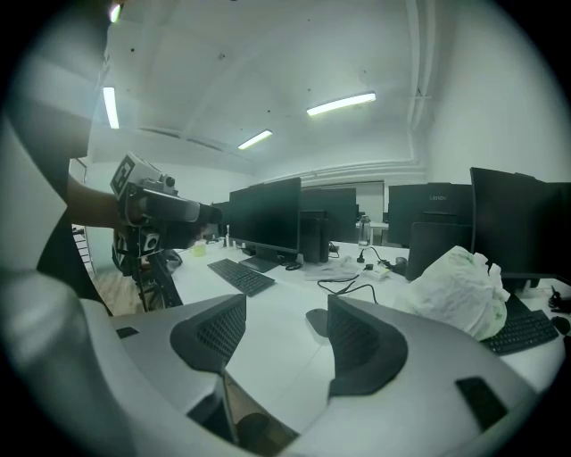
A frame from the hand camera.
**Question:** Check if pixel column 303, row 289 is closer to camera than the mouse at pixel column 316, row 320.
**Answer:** No

